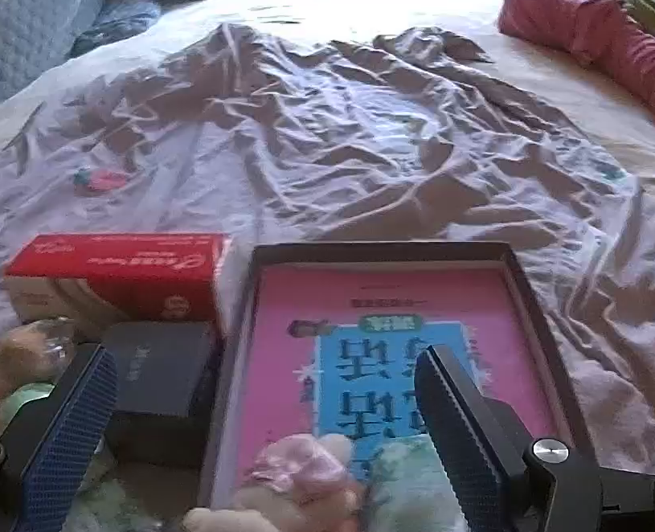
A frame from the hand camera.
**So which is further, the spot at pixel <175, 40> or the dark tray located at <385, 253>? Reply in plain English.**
Between the spot at pixel <175, 40> and the dark tray located at <385, 253>, the greater distance from the camera belongs to the spot at pixel <175, 40>.

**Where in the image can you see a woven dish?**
I don't see the woven dish anywhere in the frame.

